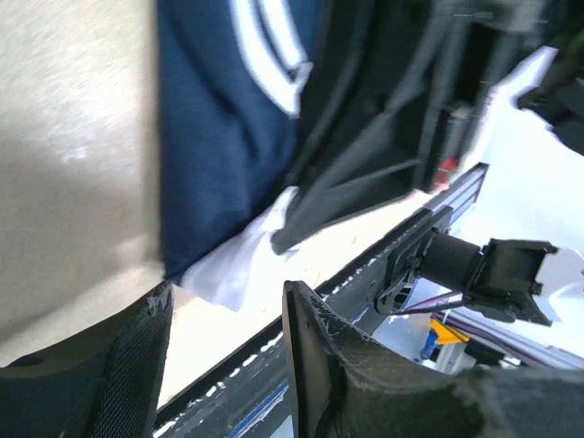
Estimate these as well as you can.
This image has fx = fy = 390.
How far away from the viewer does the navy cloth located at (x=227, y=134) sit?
about 15.2 cm
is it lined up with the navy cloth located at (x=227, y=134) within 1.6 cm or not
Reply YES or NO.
NO
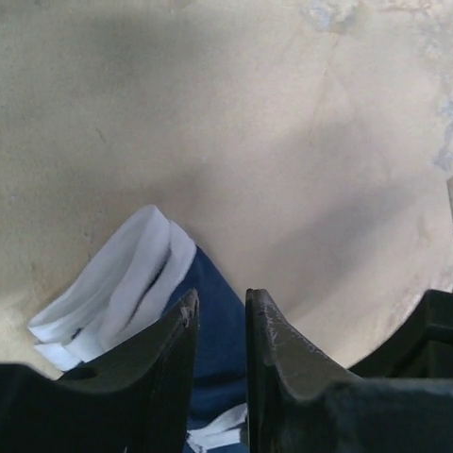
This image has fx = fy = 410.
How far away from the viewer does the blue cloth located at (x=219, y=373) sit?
about 20.7 cm
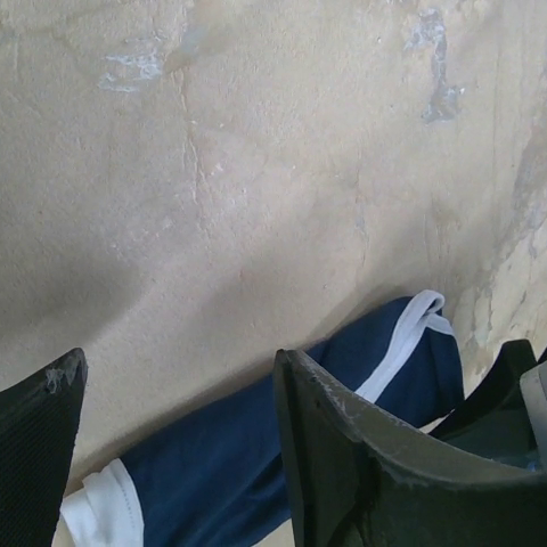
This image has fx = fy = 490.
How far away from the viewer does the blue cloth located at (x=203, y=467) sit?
about 20.0 cm
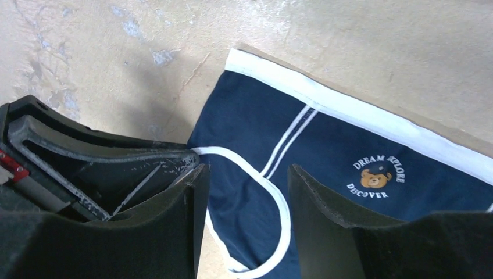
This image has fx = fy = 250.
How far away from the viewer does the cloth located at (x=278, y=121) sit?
about 19.0 cm
